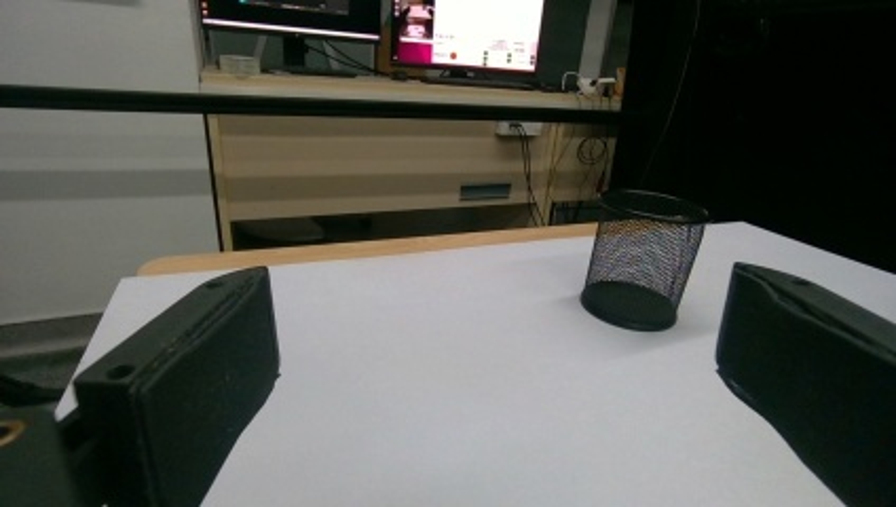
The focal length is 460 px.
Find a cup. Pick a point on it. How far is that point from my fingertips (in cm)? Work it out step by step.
Where the fingertips would meet: at (488, 283), depth ≈ 11.4 cm
Cup: at (651, 224), depth ≈ 34.5 cm
Ahead = object depth - fingertip depth = 34.5 - 11.4 = 23.1 cm
Right of the fingertips ≈ 14.3 cm
Down from the fingertips ≈ -2.9 cm
Total distance = √(ahead² + right² + down²) = √(23.1² + 14.3² + (-2.9)²) = 27.3 cm
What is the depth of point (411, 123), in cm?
149.0
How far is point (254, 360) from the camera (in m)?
0.081
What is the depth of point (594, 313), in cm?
39.1
